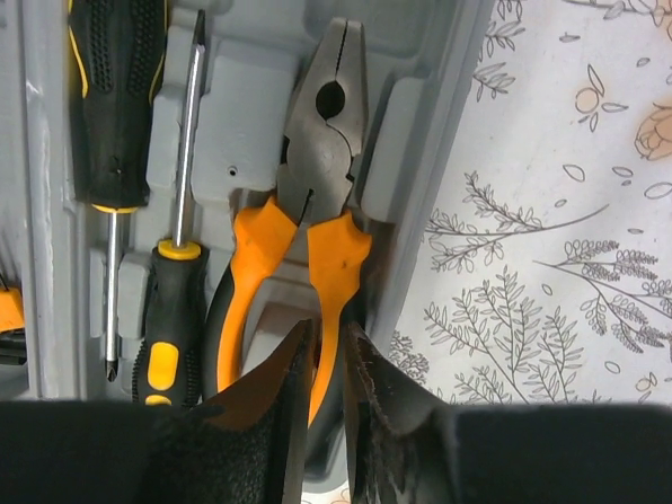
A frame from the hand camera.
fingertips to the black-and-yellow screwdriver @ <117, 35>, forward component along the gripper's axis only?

I'd say 5 cm.

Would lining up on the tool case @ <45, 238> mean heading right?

no

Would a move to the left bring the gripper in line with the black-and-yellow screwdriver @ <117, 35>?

yes

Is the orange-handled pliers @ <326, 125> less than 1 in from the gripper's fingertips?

no

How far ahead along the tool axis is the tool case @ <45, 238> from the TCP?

About 2 cm.

